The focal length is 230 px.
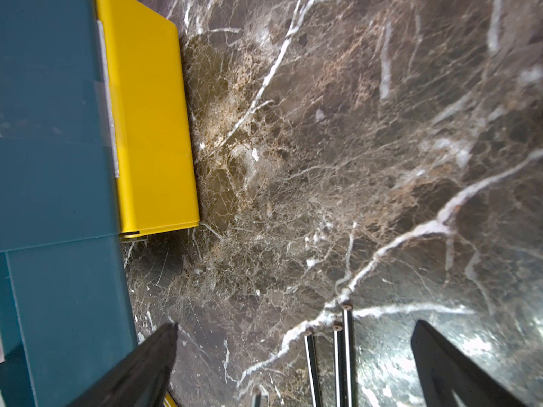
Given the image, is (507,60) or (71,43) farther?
(71,43)

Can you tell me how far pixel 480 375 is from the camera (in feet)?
0.201

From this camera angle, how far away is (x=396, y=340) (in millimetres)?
147

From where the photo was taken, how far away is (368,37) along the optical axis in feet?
0.482

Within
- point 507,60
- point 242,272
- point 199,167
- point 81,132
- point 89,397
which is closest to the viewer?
point 89,397

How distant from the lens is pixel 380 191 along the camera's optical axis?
0.148m

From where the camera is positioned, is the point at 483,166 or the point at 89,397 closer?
the point at 89,397

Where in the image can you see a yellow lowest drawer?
(150,122)

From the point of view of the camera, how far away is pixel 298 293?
0.192 metres

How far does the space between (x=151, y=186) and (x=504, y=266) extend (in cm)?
25.3

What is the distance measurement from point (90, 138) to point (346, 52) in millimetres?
199

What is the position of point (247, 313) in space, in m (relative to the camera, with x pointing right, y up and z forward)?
(-0.022, -0.100, 0.230)

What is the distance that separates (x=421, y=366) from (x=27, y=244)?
0.723 ft

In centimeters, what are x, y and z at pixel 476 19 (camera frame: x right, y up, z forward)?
(10.7, 9.0, 11.4)

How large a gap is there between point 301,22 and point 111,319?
25.8cm

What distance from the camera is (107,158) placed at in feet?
0.643

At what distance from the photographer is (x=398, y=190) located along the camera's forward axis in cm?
14.1

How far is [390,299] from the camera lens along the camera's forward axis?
0.147 m
